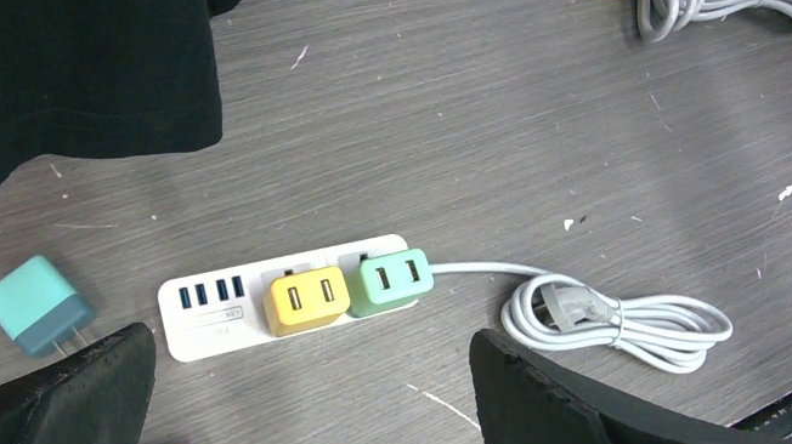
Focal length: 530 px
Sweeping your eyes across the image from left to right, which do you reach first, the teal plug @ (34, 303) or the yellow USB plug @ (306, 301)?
the teal plug
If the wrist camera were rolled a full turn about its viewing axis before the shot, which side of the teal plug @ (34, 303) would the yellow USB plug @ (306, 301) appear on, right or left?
right
